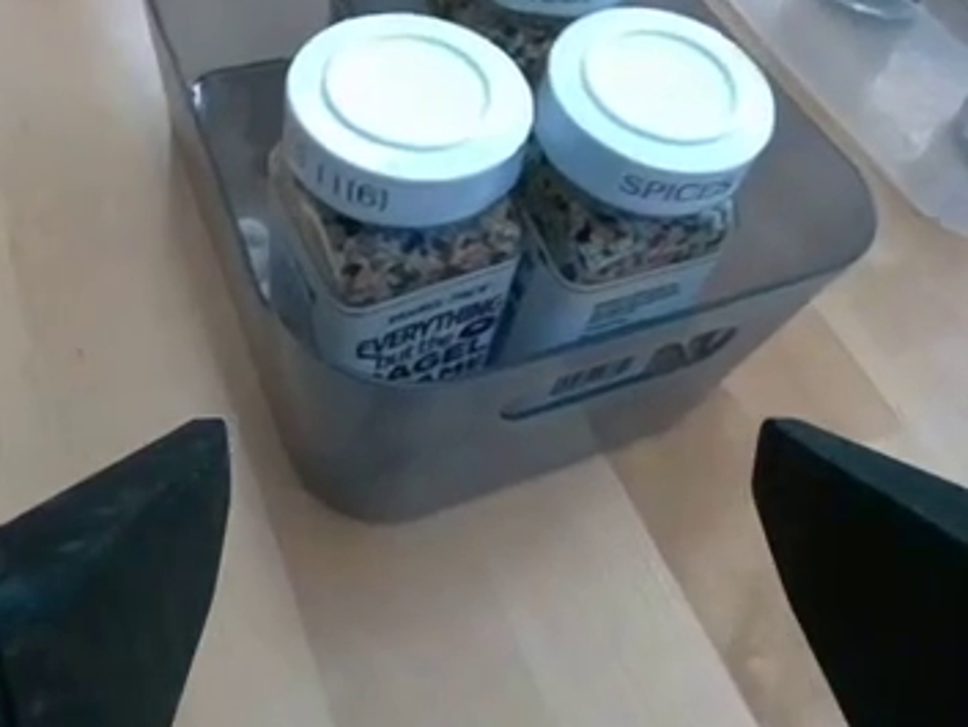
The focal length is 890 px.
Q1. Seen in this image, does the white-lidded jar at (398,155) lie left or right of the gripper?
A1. left

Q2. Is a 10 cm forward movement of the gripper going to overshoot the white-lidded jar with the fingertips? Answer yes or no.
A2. yes

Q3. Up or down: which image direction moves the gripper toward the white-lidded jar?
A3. up

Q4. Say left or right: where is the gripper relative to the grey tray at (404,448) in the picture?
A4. right

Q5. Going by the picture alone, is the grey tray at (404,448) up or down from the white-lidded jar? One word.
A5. down

